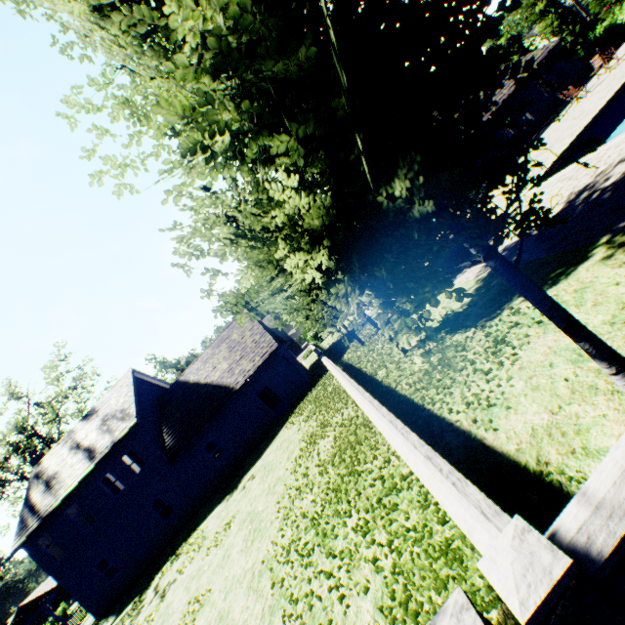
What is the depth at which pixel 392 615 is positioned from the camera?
3.56m

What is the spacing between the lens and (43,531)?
20281mm

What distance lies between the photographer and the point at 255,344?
2297 cm

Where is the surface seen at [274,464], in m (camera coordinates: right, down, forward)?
(-1.57, 6.34, 13.05)

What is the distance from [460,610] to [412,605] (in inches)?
77.6

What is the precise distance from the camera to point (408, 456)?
160 inches

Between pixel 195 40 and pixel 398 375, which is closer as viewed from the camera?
pixel 195 40

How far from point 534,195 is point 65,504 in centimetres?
2871

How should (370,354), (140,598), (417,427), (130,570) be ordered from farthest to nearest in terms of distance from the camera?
(130,570)
(140,598)
(370,354)
(417,427)

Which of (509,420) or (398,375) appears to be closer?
(509,420)

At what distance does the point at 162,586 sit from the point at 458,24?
18.7 meters

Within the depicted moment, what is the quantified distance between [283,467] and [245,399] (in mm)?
10332

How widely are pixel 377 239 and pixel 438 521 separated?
142 inches

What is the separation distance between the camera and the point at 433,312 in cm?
1097

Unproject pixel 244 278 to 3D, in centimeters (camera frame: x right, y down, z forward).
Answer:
(-61, -30, 279)

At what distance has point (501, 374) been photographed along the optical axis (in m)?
5.22

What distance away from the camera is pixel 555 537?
2014 mm

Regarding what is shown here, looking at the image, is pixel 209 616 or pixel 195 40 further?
pixel 209 616

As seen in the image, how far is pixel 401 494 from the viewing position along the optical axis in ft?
16.1

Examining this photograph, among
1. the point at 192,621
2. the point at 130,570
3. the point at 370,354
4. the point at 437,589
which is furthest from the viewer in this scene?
the point at 130,570

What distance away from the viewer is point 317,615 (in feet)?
14.8

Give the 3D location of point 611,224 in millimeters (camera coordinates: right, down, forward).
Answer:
(5646, -1667, 5895)

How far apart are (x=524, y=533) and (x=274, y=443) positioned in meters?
15.5
